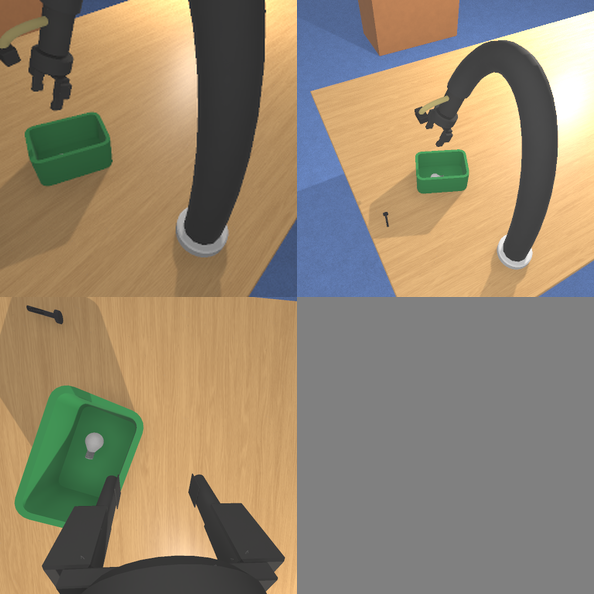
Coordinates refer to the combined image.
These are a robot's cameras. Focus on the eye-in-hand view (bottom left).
[request] Measure how far the bolt at (44, 313) and the bulb at (93, 444) are from each other.
[reply] 19.2 centimeters
[request] Distance of the bulb at (93, 444) from the lens?
[reply] 18.8 centimeters
[request] What's the depth of the spot at pixel (15, 428) in this frame?
[reply] 19.9 centimeters
[request] I'd like the distance from the camera to the bolt at (44, 313).
[reply] 18.1 centimeters
[request] Say whether the bin at (65, 451) is located less than 8 centimeters from the camera that shot this.
[reply] no
